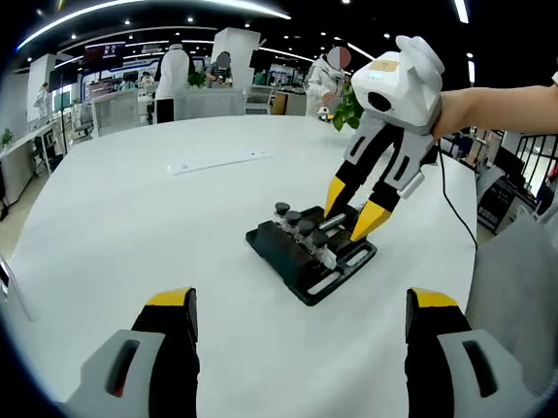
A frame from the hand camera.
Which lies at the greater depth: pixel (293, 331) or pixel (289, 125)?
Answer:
pixel (289, 125)
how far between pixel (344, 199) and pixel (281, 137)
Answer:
62.0 cm
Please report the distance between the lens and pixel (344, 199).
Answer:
22.1 cm
